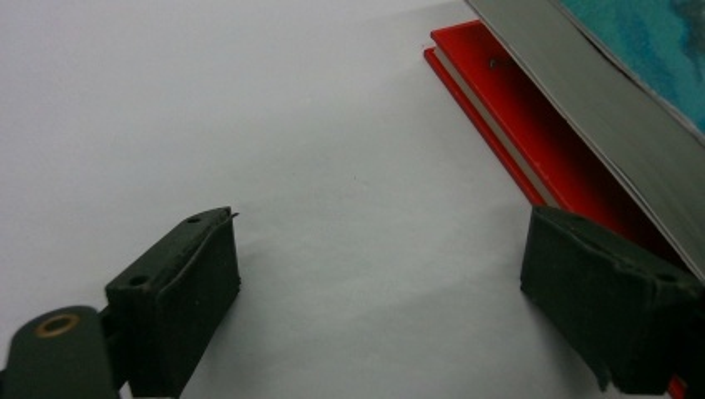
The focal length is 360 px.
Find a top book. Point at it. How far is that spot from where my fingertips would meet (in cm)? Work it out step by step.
Where the fingertips would meet: at (383, 223), depth ≈ 11.4 cm
Top book: at (649, 150), depth ≈ 7.6 cm
Ahead = object depth − fingertip depth = 7.6 − 11.4 = -3.8 cm
Right of the fingertips ≈ 5.4 cm
Down from the fingertips ≈ -1.8 cm
Total distance = √(ahead² + right² + down²) = √((-3.8)² + 5.4² + (-1.8)²) = 6.8 cm
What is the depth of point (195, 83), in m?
0.136
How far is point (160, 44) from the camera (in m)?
0.146
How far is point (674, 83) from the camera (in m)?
0.074
